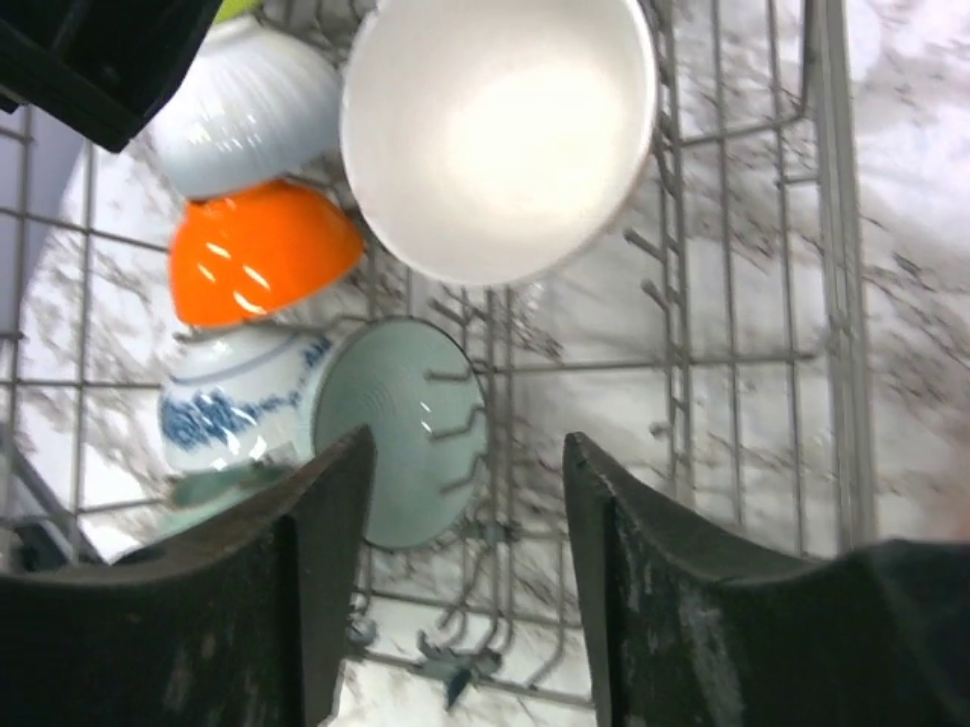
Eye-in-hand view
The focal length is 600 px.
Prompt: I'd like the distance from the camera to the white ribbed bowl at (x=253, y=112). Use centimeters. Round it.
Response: 30

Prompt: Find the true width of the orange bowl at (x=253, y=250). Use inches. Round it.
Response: 3

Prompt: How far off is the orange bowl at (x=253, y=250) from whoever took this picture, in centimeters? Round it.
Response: 31

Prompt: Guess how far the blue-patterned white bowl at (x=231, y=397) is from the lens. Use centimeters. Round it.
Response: 30

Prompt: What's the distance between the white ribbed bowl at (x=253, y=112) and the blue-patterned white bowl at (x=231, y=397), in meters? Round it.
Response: 0.15

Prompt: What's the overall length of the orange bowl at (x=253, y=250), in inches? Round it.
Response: 4

